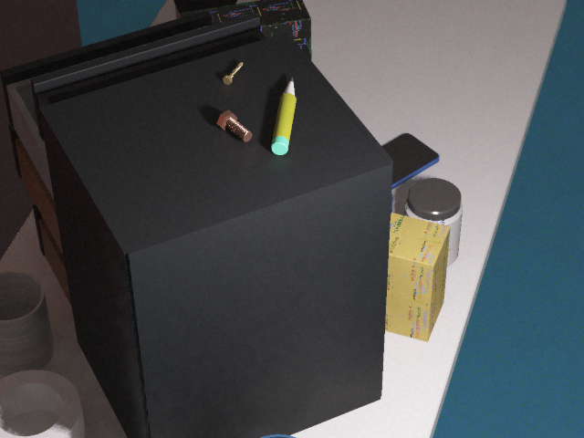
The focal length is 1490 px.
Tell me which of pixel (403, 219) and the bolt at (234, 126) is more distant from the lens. pixel (403, 219)
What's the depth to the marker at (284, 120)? 149 centimeters
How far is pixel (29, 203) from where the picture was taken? 262 centimeters
